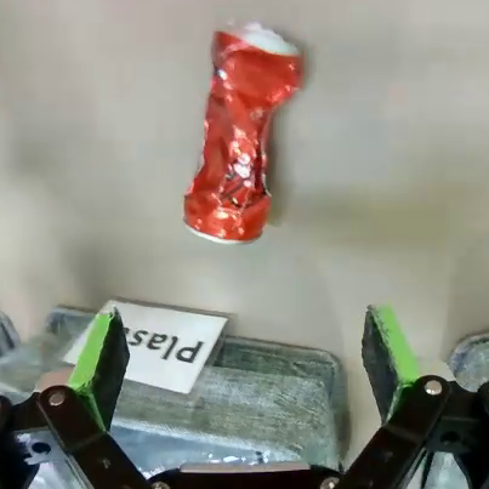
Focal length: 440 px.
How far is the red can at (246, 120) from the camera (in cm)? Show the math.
Actual size: about 12.9 cm
Edge pixels: (224, 242), (263, 28)
Size in pixels = sqrt((263 - 224)^2 + (242 - 28)^2) = 218 px
Depth = focal length * actual size / size in pixels = 440 * 12.9 / 218 = 26.0 cm
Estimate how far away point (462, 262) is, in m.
0.255
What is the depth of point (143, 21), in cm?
30.3
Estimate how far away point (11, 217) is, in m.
0.401
